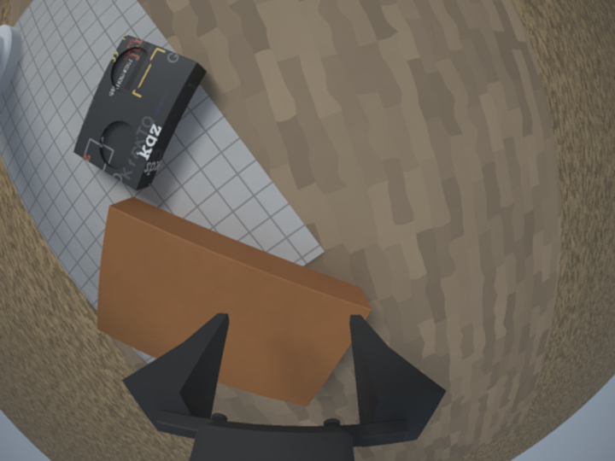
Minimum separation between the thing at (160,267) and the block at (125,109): 0.6 inches
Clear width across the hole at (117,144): 1.5 inches
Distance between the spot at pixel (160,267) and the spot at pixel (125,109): 4.8 inches
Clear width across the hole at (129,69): 1.5 inches
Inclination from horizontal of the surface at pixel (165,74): 0 degrees
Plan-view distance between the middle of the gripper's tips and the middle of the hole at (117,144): 6.3 inches
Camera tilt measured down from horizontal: 73 degrees
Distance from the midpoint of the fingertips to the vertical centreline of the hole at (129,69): 7.6 inches
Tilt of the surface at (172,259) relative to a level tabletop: 0 degrees
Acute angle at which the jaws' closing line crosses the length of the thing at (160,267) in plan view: 24 degrees
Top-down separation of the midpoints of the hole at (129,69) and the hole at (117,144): 2.3 inches
